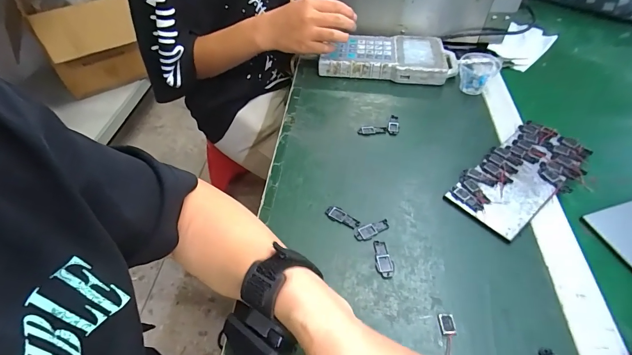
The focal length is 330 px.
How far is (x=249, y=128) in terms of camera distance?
720mm

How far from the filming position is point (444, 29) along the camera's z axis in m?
0.58

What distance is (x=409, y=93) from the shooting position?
521 mm

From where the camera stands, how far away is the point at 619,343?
0.949 feet

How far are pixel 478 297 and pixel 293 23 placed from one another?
1.377 feet

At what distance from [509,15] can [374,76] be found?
0.813 feet

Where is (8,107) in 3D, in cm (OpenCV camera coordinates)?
(-17.5, -4.0, 18.5)

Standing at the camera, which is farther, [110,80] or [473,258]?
[110,80]

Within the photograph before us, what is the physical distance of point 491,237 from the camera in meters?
0.35

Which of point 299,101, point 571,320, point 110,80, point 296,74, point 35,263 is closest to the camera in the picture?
point 35,263

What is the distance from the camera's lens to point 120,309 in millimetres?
265

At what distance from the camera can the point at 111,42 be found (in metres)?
1.19

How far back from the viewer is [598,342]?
0.29m

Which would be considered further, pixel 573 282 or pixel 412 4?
pixel 412 4

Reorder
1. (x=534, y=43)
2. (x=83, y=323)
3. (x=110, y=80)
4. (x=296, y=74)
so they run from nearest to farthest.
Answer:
1. (x=83, y=323)
2. (x=296, y=74)
3. (x=534, y=43)
4. (x=110, y=80)

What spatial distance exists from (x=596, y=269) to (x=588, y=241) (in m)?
0.03

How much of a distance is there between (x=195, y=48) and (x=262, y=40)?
14.3cm

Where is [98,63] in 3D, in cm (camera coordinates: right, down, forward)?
(-82.1, -43.2, 123.4)

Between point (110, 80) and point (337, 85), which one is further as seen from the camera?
point (110, 80)

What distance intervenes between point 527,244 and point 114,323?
39.6 centimetres

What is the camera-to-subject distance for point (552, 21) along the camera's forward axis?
70.4 centimetres

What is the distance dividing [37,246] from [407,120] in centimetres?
42.7

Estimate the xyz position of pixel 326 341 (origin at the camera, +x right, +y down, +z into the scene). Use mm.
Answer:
(6, 98, 198)
